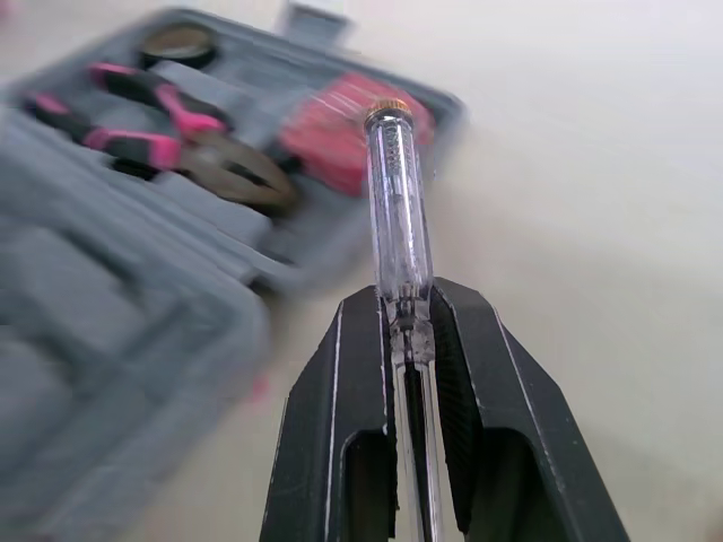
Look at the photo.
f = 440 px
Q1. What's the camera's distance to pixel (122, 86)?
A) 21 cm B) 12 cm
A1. A

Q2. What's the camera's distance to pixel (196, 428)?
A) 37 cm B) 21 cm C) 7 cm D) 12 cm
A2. D

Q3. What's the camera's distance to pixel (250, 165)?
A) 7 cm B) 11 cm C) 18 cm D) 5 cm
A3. C

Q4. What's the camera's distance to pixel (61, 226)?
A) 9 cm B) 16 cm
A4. B

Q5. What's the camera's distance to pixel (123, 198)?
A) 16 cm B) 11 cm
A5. A

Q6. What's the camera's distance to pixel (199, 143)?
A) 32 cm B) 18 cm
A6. B

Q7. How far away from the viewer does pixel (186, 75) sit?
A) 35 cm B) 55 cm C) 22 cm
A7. C

